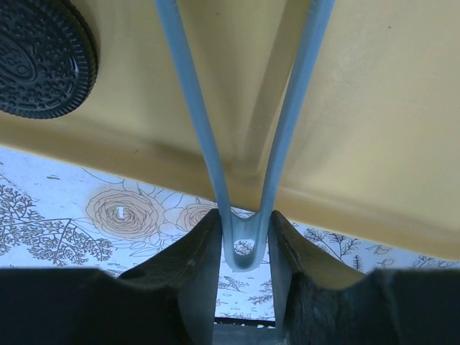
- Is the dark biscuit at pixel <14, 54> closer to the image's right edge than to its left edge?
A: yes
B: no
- B: no
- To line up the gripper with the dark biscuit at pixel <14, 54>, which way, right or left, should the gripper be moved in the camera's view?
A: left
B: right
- A: left
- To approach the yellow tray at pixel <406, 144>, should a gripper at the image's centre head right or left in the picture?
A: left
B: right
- B: right
